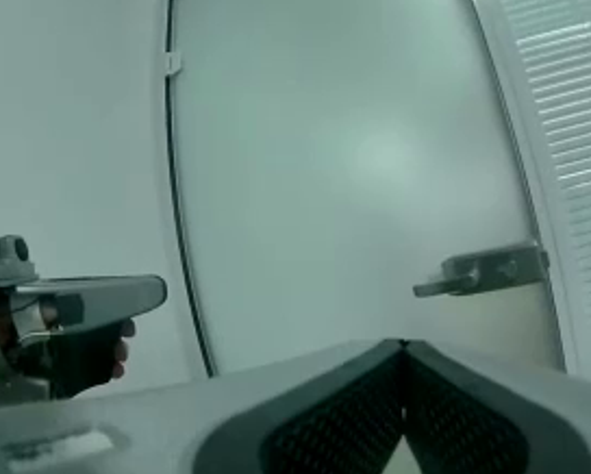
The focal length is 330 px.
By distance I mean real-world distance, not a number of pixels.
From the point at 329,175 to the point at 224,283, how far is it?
0.409 metres

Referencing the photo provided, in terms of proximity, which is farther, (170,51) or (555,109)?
(170,51)

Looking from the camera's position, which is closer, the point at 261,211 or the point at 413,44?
the point at 413,44

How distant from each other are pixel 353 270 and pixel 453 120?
1.194 feet

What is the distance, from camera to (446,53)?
1.695 ft

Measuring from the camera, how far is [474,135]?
1.675 ft

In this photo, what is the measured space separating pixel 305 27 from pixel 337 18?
0.087 m

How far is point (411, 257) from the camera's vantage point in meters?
0.607

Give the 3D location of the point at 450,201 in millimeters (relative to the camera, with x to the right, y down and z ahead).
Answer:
(281, -61, 552)

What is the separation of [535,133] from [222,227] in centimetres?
74.9

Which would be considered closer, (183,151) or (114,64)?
(183,151)

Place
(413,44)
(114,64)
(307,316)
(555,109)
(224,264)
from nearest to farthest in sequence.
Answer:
1. (555,109)
2. (413,44)
3. (307,316)
4. (224,264)
5. (114,64)

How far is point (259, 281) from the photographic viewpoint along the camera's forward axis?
82.4cm

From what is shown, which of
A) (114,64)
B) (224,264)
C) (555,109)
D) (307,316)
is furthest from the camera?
(114,64)

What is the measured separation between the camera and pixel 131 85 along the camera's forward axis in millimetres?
1049

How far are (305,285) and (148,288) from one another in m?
0.517

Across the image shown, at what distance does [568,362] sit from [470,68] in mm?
587

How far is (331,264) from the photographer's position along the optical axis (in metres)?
0.708

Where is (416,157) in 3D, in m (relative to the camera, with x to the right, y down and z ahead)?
(0.224, -0.149, 0.579)

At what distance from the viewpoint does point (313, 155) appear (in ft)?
2.307

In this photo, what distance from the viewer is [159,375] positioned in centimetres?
104.1

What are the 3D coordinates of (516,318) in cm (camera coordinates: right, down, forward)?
(38.7, 16.8, 51.0)

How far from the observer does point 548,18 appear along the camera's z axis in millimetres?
388
